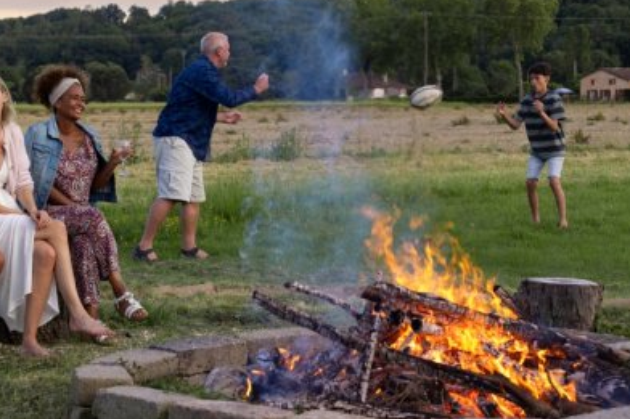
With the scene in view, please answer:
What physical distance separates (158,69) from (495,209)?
61.2 feet

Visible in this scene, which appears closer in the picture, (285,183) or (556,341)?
(556,341)

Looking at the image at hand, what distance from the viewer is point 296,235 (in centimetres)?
1232

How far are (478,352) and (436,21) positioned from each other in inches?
1237

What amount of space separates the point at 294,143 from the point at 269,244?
8.39 meters

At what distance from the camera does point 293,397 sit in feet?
18.4

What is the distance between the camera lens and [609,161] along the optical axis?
78.9ft

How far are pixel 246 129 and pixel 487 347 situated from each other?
34.7 metres

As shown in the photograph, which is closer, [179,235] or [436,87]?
[436,87]

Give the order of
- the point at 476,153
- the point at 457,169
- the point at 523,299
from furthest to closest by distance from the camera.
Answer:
the point at 476,153, the point at 457,169, the point at 523,299

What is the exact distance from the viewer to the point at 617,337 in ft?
22.5

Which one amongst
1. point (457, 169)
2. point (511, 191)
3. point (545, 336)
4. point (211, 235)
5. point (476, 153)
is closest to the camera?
point (545, 336)

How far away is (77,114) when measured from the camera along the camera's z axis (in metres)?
8.44

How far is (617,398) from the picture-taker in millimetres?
5888

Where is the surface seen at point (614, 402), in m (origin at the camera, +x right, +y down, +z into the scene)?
(1.40, 0.90, 5.84)

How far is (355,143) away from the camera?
14.8m

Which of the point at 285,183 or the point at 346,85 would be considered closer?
the point at 346,85

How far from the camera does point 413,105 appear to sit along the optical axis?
27.8ft

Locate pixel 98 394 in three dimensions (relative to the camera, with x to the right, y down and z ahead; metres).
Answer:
(-0.95, 0.81, 5.42)

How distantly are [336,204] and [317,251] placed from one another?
2522 millimetres

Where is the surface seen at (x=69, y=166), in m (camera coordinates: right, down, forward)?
(-1.67, -0.30, 8.38)

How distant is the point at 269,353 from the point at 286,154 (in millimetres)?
14282

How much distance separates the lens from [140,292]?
9247 millimetres
